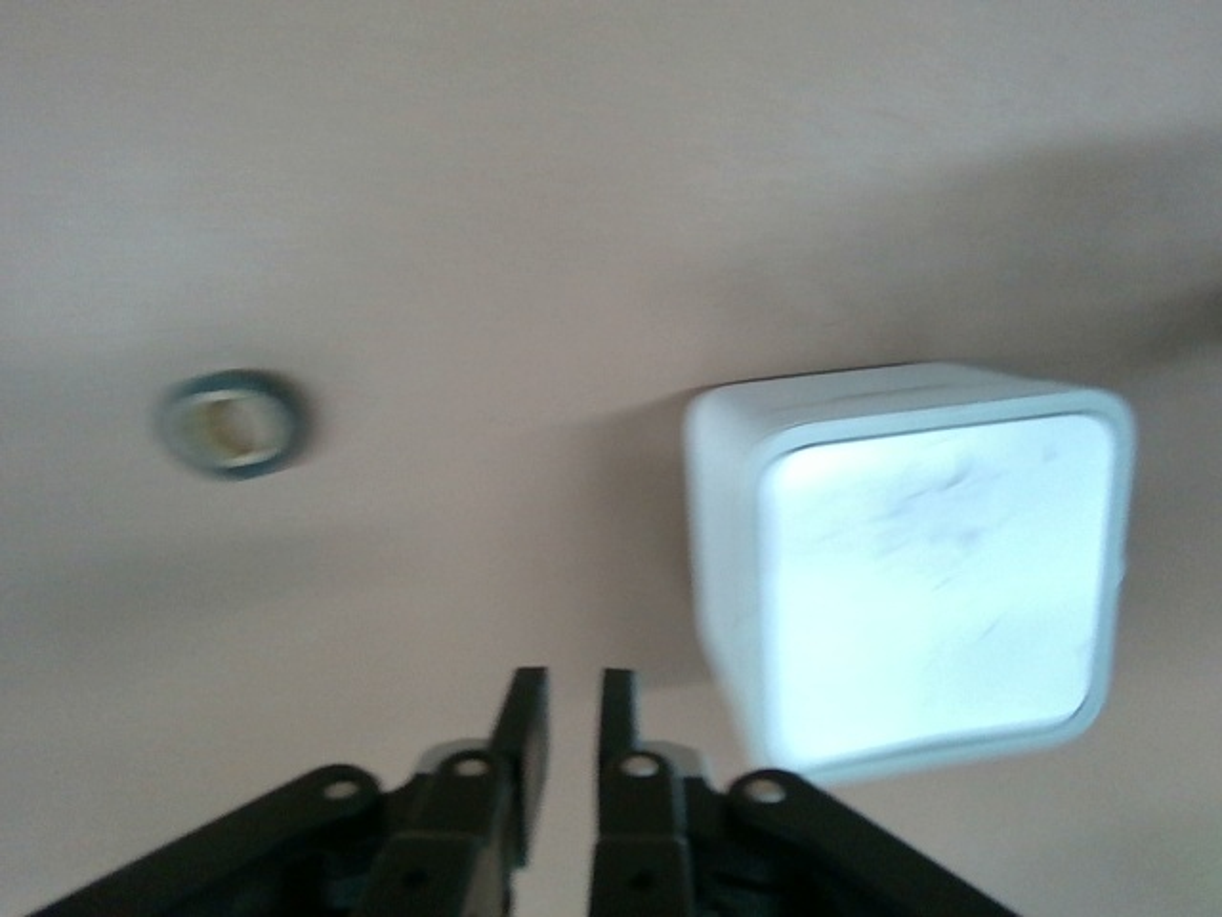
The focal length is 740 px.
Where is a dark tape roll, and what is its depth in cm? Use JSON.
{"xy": [233, 421], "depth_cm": 34.0}
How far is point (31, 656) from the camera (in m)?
0.358
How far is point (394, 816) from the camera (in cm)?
11.2
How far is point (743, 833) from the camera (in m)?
0.108
